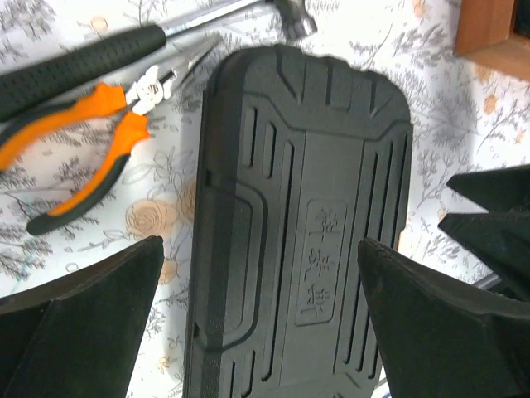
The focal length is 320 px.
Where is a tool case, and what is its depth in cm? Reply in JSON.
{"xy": [306, 136], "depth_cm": 18.1}
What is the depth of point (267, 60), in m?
0.167
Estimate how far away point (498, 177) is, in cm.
26.7
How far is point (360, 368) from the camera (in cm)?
22.5
